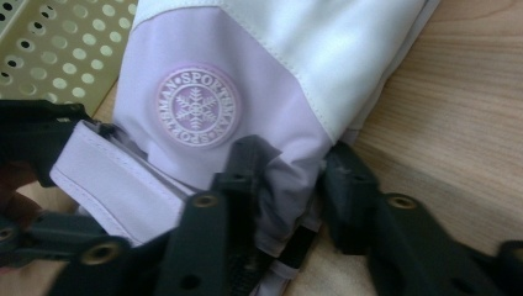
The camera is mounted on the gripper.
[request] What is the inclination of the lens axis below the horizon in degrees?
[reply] 53°
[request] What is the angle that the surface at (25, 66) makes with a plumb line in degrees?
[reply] 2°
